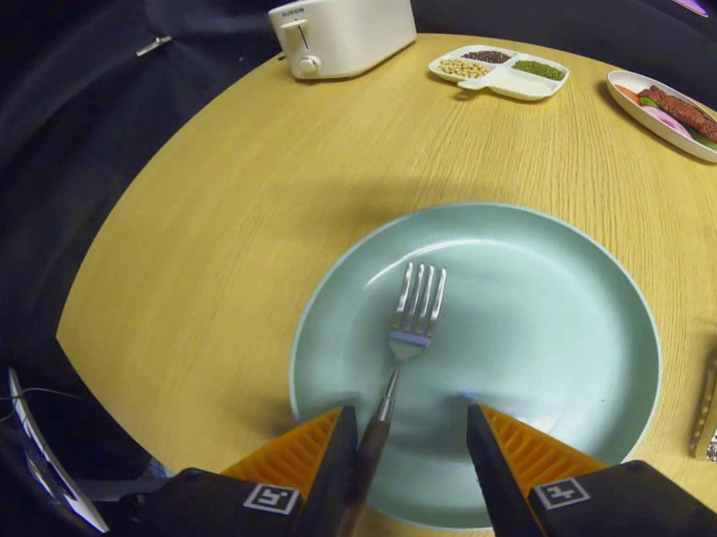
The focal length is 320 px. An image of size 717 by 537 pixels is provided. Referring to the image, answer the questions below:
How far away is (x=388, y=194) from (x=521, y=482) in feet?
0.742

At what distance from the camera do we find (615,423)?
0.362 ft

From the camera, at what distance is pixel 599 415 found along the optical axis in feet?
0.391

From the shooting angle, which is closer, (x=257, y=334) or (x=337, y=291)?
(x=337, y=291)

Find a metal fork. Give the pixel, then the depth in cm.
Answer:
[409, 329], 17.5 cm

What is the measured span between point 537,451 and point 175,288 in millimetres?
296

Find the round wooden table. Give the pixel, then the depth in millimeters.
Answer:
(250, 218), 268 millimeters

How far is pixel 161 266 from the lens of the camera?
277 mm

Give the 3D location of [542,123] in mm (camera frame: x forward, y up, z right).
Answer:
(241, 169, 171)

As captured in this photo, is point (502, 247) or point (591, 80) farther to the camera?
point (591, 80)

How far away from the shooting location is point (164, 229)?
30.3 cm

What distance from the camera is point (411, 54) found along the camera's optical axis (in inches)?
14.67

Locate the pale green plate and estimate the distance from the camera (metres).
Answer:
(559, 314), 0.156 metres

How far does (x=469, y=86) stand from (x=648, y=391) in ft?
1.112

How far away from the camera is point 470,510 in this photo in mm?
111

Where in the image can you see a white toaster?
(342,30)

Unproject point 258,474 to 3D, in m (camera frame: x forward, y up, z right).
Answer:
(0.080, -0.076, -0.037)

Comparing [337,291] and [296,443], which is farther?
[337,291]

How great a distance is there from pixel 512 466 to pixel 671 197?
0.940 ft

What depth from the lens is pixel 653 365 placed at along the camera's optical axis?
107 mm

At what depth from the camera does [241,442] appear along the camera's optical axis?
0.177 m
